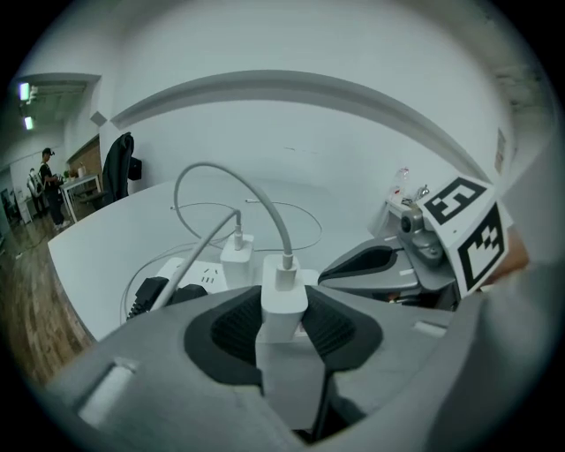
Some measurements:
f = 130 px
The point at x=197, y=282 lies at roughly 14.2 cm from the camera.
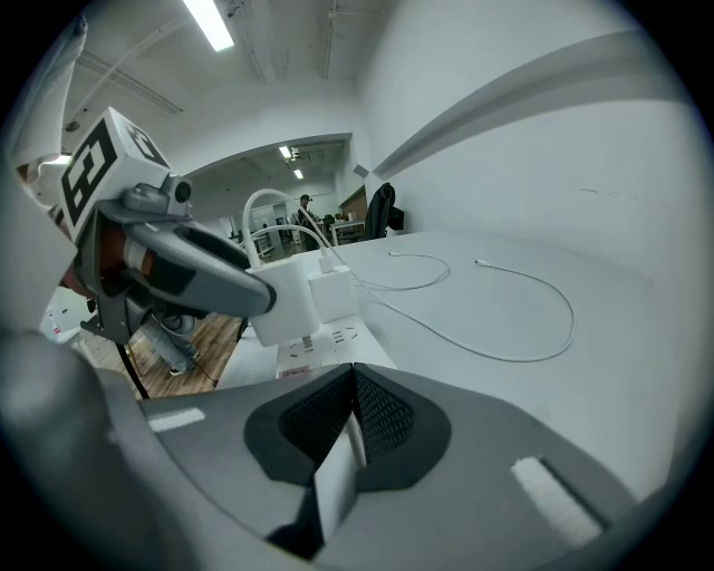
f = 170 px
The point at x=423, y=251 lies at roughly 52.6 cm from the camera.
